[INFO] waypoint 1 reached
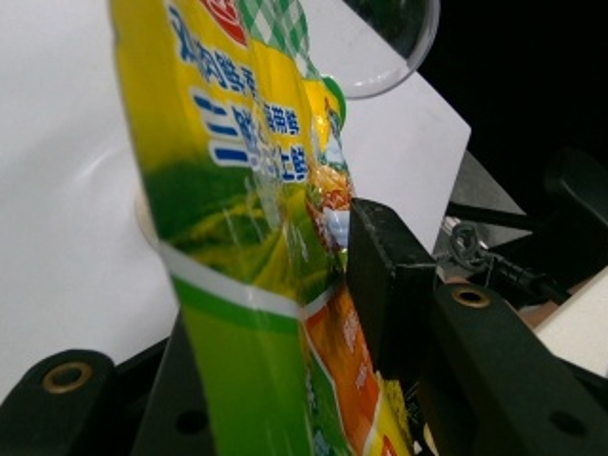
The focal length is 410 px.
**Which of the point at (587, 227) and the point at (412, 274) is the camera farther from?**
The point at (587, 227) is farther.

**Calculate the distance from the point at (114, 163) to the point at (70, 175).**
I get 1.1 inches.

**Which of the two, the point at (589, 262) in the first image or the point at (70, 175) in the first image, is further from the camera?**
It would be the point at (589, 262) in the first image.

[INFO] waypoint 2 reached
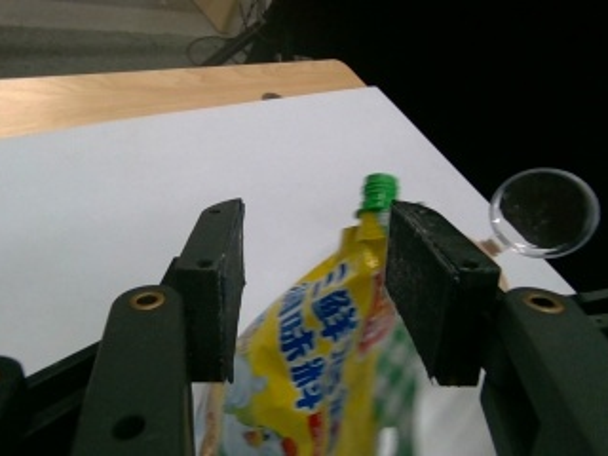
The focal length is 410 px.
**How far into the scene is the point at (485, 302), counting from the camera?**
The camera is 3.1 inches from the point at (485, 302).

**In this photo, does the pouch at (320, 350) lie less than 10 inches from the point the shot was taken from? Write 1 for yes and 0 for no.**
1

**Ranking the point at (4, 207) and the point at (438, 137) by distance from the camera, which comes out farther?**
I think the point at (438, 137).

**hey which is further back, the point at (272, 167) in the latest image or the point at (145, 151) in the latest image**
The point at (272, 167) in the latest image sits farther back.

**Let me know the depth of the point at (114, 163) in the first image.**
Estimated at 10.2 inches.

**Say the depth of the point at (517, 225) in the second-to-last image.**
Maybe 56.2 inches.

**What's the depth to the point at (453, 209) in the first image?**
Roughly 59.3 inches.

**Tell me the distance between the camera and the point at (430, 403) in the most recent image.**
The camera is 14.9 inches from the point at (430, 403) in the most recent image.

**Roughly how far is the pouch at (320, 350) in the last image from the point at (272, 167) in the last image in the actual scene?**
Best guess: 11.7 inches.

